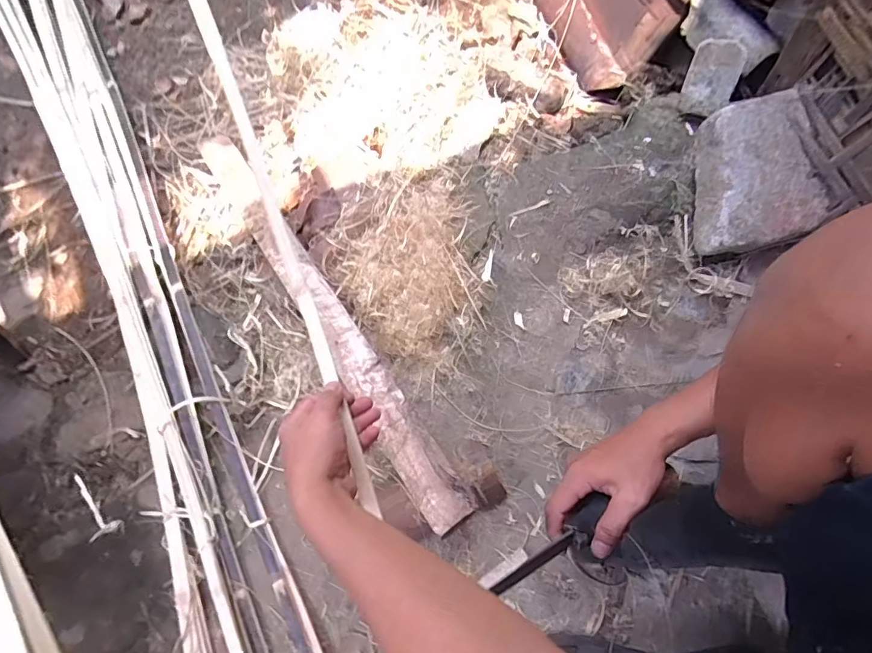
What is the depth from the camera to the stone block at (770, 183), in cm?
69.0
